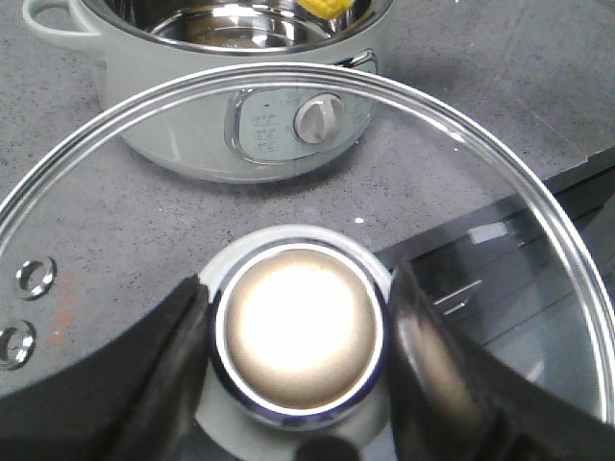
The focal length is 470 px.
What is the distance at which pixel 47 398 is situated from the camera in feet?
0.220

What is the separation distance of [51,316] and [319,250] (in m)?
0.267

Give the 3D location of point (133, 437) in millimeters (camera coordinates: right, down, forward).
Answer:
(-26, 35, 72)

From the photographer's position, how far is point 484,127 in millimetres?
466

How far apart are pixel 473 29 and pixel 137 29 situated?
1.432 feet

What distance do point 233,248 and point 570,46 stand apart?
0.601 meters

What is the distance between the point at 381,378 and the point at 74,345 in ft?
0.846

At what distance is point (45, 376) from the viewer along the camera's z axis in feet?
0.947

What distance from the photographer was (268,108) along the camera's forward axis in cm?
30.9

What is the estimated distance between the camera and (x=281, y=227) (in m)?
0.122

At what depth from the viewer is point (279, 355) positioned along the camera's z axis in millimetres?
106

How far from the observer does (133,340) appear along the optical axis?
3.37 inches

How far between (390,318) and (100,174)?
34.6 centimetres

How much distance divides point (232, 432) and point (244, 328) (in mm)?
24

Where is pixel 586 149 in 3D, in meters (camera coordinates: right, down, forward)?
(0.267, -0.057, 0.456)

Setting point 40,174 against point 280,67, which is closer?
point 40,174

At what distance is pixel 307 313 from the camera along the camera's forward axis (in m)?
0.111

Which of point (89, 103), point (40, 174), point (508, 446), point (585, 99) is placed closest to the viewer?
point (508, 446)

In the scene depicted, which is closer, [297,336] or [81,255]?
[297,336]

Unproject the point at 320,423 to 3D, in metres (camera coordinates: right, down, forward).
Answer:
(0.003, 0.046, 0.103)

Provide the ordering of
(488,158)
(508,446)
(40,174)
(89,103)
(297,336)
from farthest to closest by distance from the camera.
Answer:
(89,103) > (488,158) > (40,174) > (297,336) > (508,446)

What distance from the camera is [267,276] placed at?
115mm

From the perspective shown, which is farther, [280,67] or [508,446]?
[280,67]
